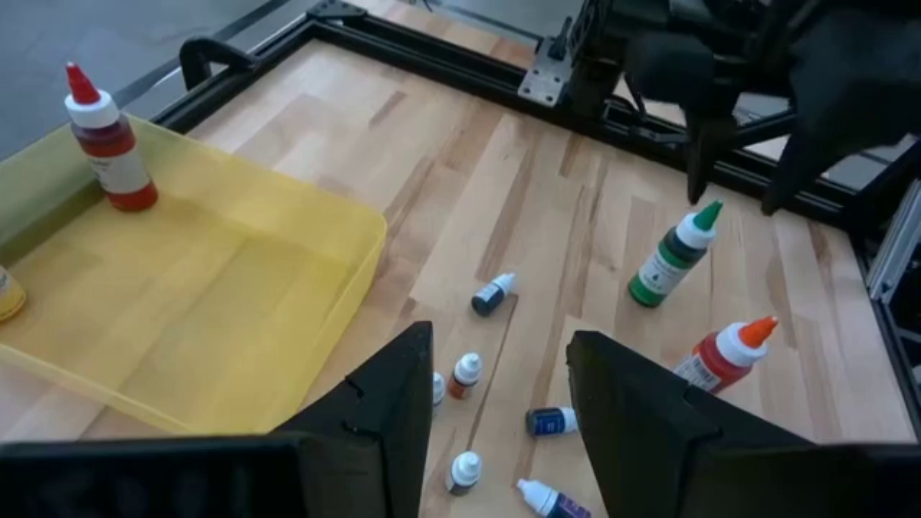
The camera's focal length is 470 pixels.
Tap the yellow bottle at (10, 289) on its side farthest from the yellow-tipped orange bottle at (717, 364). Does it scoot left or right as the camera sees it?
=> right
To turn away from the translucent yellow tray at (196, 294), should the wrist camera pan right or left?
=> right
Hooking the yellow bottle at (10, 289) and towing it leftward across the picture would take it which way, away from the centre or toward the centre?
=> away from the centre
